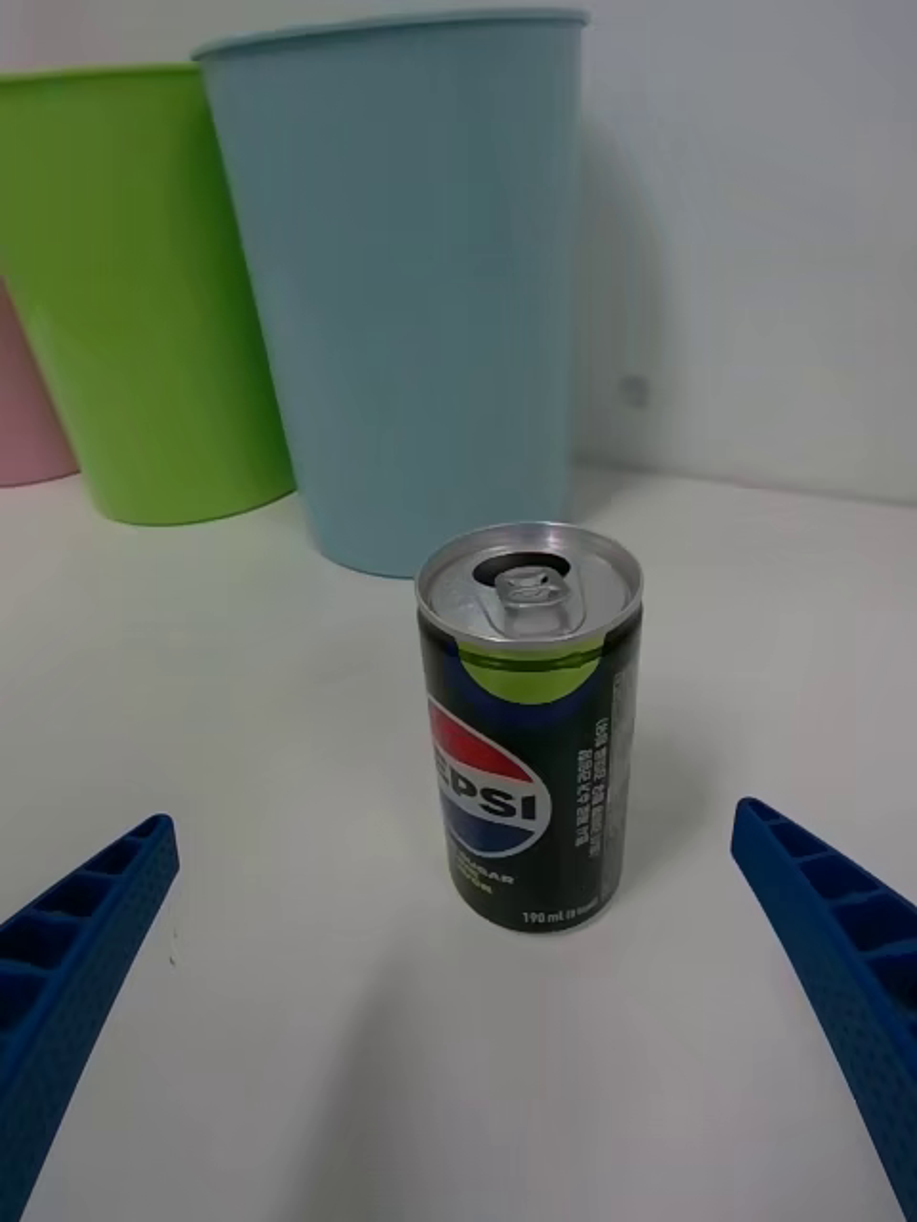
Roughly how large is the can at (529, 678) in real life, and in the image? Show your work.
True size ≈ 11.1 cm
Edges: (529, 524), (529, 930)
Apparent size = 930 - 524 = 406 px
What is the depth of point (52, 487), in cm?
50.8
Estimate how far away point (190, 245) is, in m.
0.368
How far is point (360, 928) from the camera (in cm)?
21.5
